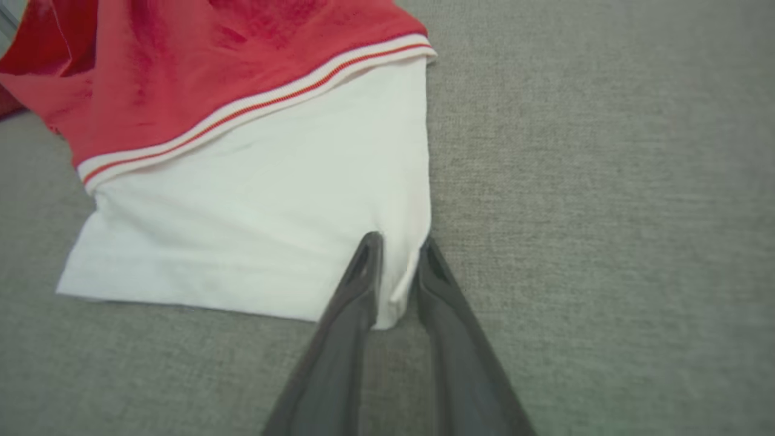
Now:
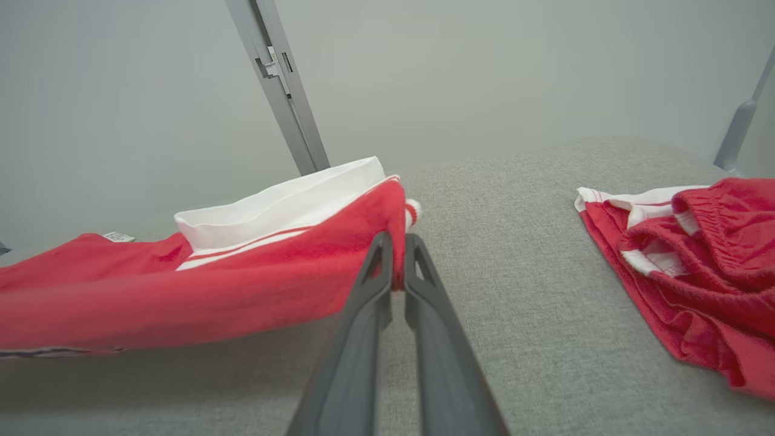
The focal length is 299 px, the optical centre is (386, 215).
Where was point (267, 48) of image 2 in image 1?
out of view
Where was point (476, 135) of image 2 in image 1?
out of view
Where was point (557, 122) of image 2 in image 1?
out of view
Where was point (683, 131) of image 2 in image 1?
out of view
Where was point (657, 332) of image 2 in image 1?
out of view
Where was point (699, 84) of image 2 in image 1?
out of view
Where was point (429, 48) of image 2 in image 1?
out of view
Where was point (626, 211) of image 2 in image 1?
out of view
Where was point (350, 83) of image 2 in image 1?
out of view
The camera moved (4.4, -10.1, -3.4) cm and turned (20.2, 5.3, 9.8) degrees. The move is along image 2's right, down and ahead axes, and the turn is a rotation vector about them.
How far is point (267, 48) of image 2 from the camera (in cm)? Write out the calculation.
Same point in image 1: out of view, so can't triangulate
Depth by eye ≈ 54.7 cm
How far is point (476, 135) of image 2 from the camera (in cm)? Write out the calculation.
Same point in image 1: out of view, so can't triangulate
Depth by eye ≈ 63.7 cm
